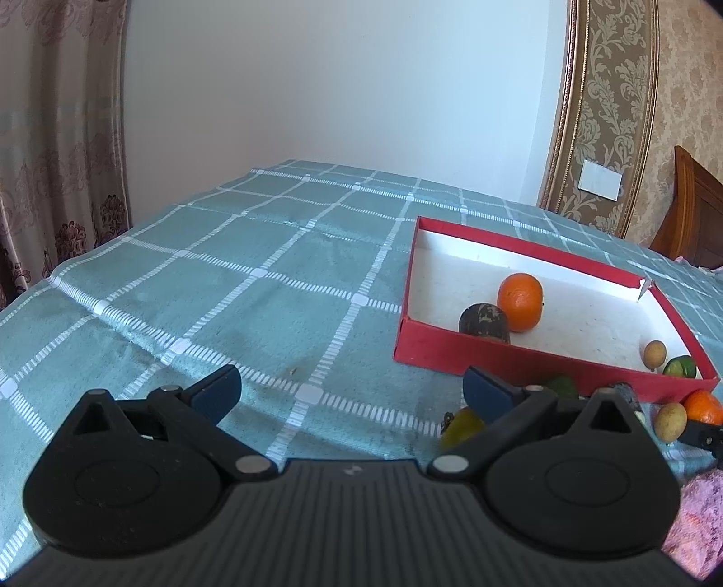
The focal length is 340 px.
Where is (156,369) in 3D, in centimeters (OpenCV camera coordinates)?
(-11.6, 4.9, 17.2)

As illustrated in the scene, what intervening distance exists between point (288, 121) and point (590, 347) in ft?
2.701

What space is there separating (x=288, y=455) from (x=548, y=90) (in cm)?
99.7

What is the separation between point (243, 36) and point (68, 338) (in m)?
0.843

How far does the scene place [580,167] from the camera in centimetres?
74.4

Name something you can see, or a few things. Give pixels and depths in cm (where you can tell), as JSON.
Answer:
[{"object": "counter", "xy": [253, 289], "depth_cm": 25.7}, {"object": "small tan fruit", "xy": [654, 353]}, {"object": "dark bark-covered chunk", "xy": [485, 319], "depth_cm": 19.5}, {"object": "yellowish fruit", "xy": [461, 427], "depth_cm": 13.4}, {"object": "mandarin", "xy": [520, 301], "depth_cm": 21.9}, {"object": "red tray", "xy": [475, 357], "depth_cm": 18.4}]

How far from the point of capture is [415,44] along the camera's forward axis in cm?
68.4

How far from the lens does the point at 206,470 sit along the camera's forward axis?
2.16 inches

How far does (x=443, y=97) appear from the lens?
75.6 cm

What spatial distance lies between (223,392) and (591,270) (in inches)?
15.20

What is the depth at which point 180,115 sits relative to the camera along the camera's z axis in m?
0.756

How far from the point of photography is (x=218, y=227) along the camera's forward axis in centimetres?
35.0

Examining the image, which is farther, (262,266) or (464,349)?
(262,266)

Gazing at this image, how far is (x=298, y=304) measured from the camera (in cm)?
24.9

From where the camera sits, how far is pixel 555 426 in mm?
83

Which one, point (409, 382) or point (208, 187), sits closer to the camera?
point (409, 382)

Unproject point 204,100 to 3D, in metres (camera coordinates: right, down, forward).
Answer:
(-0.396, -0.499, 0.743)

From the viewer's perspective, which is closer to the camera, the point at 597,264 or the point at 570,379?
the point at 570,379
